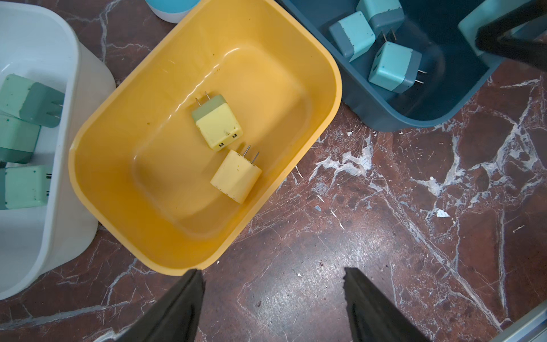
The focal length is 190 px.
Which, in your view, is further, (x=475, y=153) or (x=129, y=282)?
(x=475, y=153)

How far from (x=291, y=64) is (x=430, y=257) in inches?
10.99

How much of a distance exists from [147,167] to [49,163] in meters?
0.115

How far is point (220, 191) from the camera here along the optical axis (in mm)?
230

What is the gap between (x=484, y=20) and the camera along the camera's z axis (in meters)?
0.157

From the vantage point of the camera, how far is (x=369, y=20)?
232 millimetres

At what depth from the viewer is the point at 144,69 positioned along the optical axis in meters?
0.175

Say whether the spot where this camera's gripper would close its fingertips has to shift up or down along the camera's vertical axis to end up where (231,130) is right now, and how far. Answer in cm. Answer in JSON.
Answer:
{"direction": "up", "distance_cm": 9.1}

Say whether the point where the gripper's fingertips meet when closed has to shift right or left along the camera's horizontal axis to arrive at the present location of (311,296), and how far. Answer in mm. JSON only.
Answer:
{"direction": "right", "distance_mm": 47}

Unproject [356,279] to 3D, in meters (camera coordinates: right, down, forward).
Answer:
(0.036, 0.044, 0.083)

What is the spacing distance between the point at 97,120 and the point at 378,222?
31.3 centimetres

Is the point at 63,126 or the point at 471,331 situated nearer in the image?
the point at 63,126

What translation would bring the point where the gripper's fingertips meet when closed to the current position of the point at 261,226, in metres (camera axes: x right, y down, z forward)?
(-0.014, 0.013, 0.138)

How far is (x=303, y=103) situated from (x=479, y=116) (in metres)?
0.236

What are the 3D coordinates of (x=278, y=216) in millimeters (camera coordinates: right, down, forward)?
(8, 53, 235)

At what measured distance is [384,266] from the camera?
0.235 meters

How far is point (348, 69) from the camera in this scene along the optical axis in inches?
7.15

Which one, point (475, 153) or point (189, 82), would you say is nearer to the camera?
point (189, 82)

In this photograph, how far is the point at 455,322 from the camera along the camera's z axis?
0.232 metres

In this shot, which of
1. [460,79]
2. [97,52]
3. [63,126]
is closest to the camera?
[63,126]

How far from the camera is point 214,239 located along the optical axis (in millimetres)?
214

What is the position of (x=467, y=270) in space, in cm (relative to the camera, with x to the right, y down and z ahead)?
(24.2, 11.7, 23.8)

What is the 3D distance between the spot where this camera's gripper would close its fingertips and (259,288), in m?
0.156

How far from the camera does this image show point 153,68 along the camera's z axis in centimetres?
18.1

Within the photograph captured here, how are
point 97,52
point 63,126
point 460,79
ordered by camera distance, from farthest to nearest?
1. point 97,52
2. point 460,79
3. point 63,126

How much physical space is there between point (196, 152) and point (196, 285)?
0.170 m

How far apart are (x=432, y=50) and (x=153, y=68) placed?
336 mm
